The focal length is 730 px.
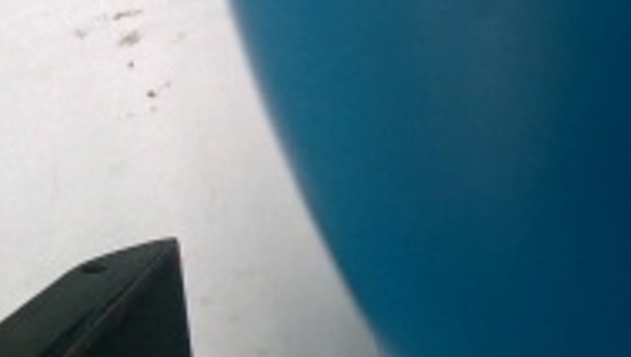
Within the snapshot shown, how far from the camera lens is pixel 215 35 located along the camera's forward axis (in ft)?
0.77

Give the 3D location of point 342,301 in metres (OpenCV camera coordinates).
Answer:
(0.007, 0.031, 0.185)

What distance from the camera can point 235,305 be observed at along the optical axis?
0.19 meters

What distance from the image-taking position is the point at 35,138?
225 mm

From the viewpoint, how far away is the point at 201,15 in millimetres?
239

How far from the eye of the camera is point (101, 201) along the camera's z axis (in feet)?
0.69

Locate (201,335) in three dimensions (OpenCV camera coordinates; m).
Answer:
(-0.027, 0.039, 0.187)

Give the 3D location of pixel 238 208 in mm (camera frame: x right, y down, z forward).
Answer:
(-20, 8, 203)

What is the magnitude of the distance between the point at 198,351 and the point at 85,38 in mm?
110

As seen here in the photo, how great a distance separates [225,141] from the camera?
0.21m

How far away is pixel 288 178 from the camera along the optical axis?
0.20 metres

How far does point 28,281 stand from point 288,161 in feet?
0.24

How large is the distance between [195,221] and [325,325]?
0.05 meters

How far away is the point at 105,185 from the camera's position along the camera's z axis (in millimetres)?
213

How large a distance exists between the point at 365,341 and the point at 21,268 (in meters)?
0.09

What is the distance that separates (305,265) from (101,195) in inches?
2.40

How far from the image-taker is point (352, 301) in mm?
180

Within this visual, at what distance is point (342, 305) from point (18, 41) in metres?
0.13
